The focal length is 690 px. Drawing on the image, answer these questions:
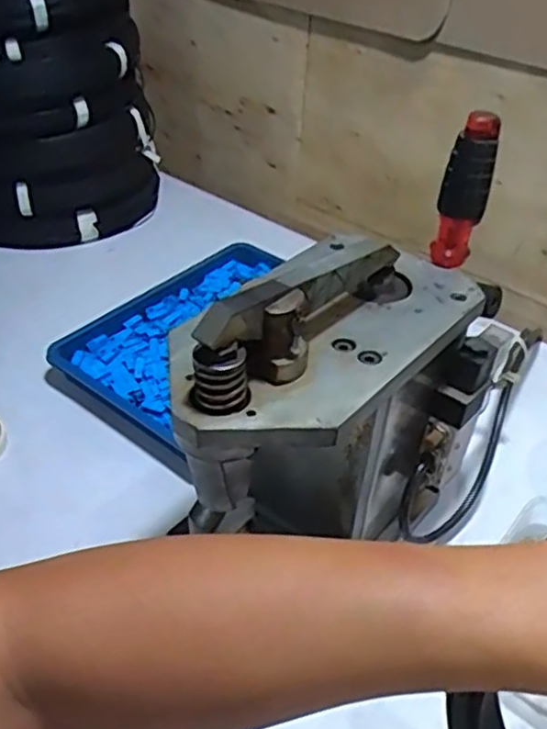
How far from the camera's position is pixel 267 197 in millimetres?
1150

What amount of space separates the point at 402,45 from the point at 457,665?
0.815m

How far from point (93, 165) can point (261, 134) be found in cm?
34.8

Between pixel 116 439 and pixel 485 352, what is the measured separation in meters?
0.346

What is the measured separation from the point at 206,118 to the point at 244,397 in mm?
917

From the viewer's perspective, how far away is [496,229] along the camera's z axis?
0.922 m

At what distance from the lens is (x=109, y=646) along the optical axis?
0.259m

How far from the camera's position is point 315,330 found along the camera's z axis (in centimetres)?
45.7

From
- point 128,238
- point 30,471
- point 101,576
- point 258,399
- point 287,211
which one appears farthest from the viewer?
point 287,211

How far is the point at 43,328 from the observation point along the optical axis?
784mm

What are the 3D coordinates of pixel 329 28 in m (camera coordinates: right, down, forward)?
(0.072, -0.426, 0.927)

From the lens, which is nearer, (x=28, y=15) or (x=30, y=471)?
(x=30, y=471)

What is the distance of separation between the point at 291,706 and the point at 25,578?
12.7 centimetres

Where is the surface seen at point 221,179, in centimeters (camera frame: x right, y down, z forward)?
(-9.0, -31.5, 121.7)

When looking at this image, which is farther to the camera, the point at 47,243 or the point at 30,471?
the point at 47,243

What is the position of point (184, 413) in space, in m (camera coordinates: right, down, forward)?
(-0.050, 0.028, 0.382)

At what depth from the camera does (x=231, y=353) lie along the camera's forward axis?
37.4cm

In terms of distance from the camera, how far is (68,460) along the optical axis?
0.647 metres

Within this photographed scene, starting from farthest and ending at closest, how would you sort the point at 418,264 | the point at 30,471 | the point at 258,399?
the point at 30,471 → the point at 418,264 → the point at 258,399

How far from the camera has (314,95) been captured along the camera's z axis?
1014mm

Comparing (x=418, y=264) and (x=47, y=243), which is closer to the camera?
(x=418, y=264)

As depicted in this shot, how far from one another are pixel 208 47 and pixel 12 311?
533 mm

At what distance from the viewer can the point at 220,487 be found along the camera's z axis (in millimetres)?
418
